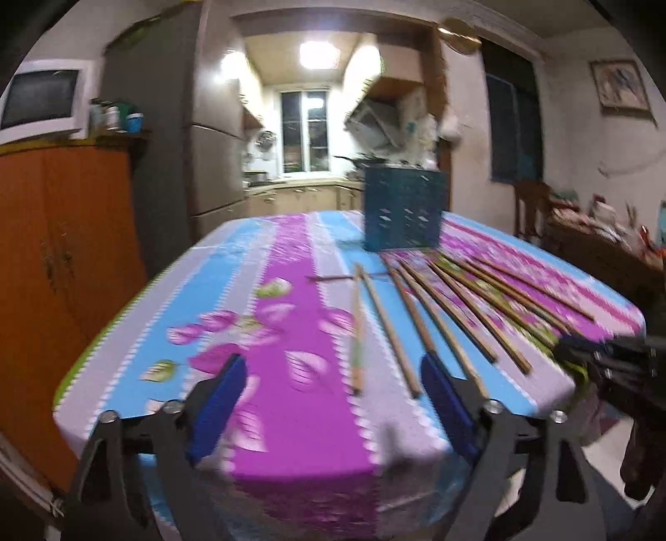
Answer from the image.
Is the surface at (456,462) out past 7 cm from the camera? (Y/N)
Y.
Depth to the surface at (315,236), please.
Around 51.5 cm.
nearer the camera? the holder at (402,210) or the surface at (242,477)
The surface at (242,477).
